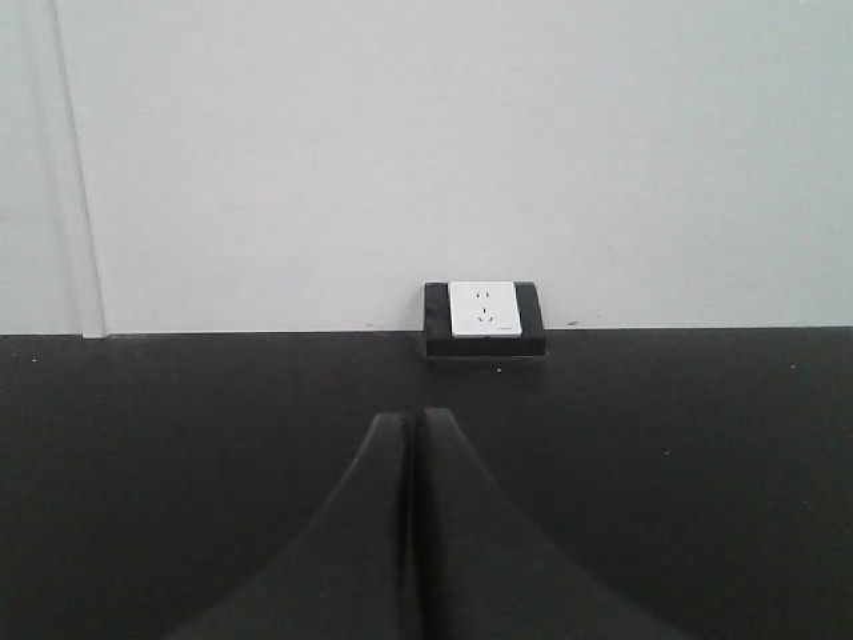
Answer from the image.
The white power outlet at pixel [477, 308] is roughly 8 centimetres across.
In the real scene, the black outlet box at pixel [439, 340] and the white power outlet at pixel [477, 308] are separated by 7 centimetres, point to point.
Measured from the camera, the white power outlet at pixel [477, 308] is 82 centimetres away.
